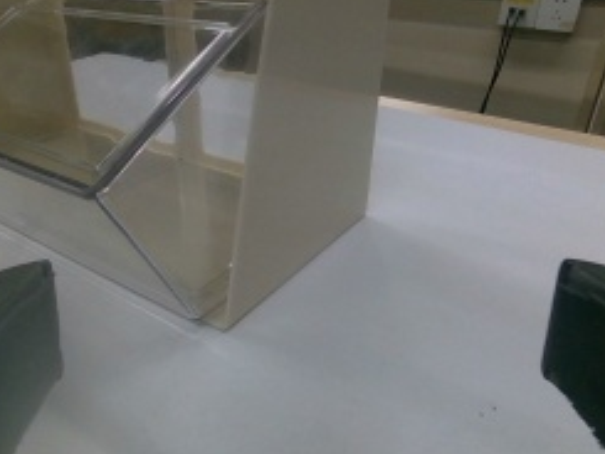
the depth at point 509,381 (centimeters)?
20.4 centimeters
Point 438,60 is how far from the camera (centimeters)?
161.0 centimeters
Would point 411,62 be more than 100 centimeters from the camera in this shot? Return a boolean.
true
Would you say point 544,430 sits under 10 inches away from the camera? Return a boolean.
true
